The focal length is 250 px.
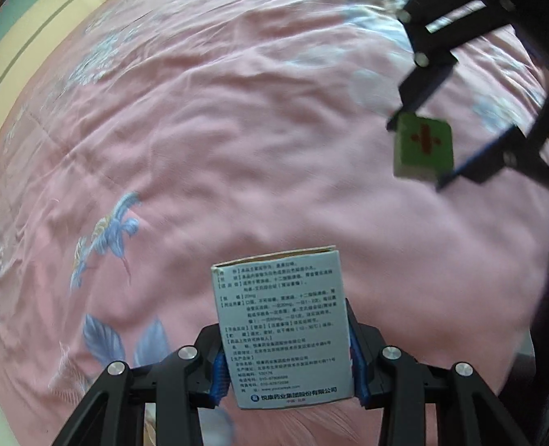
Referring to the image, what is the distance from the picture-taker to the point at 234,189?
0.202m

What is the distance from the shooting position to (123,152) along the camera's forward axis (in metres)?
0.241

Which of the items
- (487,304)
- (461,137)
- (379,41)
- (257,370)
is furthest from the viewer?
(379,41)

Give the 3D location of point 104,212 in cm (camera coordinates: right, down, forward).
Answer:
(-17.9, -1.5, 21.9)

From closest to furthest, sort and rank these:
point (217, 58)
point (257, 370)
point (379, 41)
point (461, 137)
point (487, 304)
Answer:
point (257, 370)
point (487, 304)
point (461, 137)
point (379, 41)
point (217, 58)

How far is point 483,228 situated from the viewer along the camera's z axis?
14.7cm

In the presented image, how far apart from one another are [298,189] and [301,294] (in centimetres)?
12.6

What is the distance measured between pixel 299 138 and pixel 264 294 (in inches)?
6.42

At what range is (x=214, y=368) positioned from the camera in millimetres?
72

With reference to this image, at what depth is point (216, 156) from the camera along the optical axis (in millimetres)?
215

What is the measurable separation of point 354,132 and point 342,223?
8.4cm

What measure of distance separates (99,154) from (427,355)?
0.394 meters

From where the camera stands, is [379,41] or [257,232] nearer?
[257,232]

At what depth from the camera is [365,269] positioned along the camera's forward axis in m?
0.159

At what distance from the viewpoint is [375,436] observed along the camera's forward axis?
0.386 ft

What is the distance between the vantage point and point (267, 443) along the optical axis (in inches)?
5.14

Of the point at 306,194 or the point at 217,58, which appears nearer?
the point at 306,194

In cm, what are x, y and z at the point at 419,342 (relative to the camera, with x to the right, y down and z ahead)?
(9.7, 7.9, 13.3)

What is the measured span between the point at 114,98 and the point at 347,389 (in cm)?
44.0

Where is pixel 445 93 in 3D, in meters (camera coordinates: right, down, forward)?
(0.167, -0.136, 0.183)

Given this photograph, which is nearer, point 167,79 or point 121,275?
point 121,275

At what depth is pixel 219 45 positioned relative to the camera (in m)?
0.270

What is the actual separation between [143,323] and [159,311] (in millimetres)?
22
